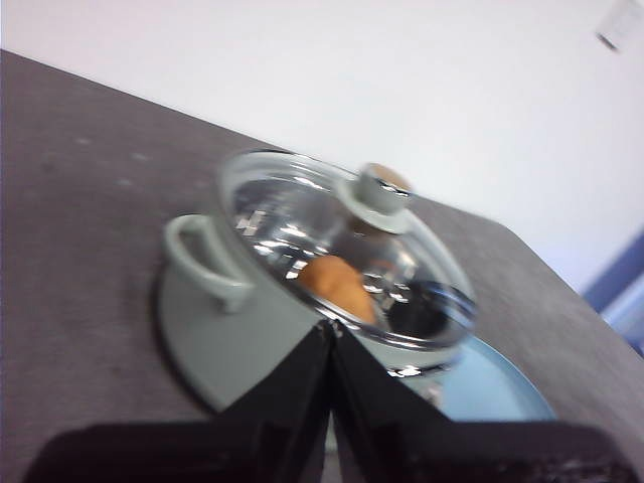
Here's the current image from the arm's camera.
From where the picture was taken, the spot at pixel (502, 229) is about 1206 millimetres away.
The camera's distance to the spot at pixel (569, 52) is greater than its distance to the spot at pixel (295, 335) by 674 millimetres.
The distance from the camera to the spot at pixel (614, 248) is 1478 millimetres.
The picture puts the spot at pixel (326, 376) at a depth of 112 millimetres.
